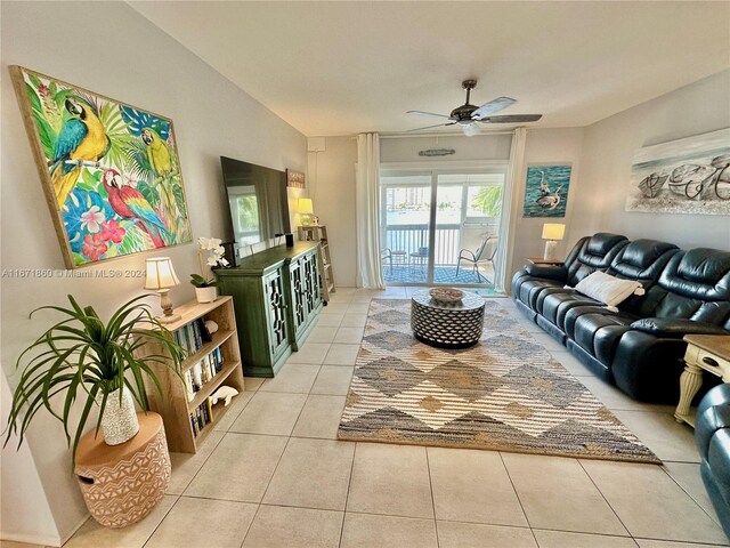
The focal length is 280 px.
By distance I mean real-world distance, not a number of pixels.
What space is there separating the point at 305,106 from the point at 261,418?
10.2ft

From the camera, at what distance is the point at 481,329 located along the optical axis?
9.76 ft

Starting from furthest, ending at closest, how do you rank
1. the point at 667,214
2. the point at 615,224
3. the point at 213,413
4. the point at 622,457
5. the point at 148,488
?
the point at 615,224, the point at 667,214, the point at 213,413, the point at 622,457, the point at 148,488

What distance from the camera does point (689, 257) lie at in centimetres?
241

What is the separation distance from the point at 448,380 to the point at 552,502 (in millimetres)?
1036

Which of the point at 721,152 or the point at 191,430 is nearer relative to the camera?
the point at 191,430

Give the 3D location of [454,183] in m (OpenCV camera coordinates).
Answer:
(1.48, -1.50, 4.70)

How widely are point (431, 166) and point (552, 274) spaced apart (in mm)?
2373

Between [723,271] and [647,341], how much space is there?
919 millimetres

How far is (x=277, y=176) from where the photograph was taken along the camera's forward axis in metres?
3.29

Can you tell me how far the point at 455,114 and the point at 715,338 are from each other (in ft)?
7.88

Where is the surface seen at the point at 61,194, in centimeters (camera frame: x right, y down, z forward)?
(-130, -34, 122)

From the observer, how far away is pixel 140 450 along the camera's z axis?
51.4 inches

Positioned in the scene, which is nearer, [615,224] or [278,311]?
[278,311]

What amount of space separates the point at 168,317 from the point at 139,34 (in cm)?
165

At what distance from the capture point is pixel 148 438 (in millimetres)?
1353

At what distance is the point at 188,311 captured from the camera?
1.83 meters

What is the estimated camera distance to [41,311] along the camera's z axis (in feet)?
3.94

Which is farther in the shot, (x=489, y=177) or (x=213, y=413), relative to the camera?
(x=489, y=177)

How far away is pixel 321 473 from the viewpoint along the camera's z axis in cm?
159

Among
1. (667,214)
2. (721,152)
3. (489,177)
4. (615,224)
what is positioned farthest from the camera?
(489,177)

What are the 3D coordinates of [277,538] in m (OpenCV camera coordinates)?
(-0.39, 1.18, 1.28)

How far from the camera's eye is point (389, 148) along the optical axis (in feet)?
15.1
